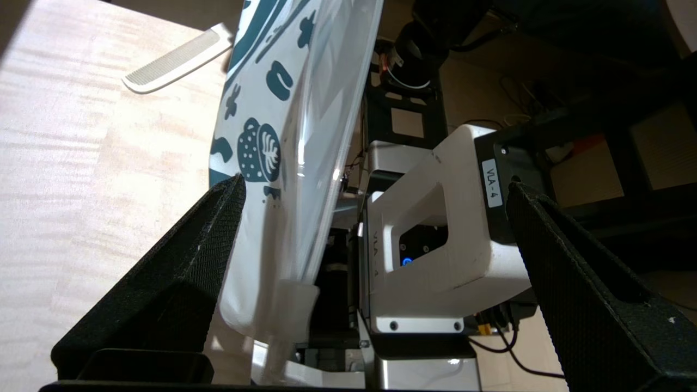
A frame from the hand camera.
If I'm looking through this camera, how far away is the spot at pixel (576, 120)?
Approx. 10.3 in
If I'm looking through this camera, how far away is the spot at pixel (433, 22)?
Approx. 19.8 in
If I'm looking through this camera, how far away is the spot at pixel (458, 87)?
Approx. 65.4 in
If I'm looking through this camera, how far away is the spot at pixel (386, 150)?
Approx. 21.5 in
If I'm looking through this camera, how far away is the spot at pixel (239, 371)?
Approx. 9.8 in
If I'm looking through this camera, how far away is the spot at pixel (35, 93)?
Approx. 10.3 in
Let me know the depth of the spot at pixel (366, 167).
Approx. 21.5 in
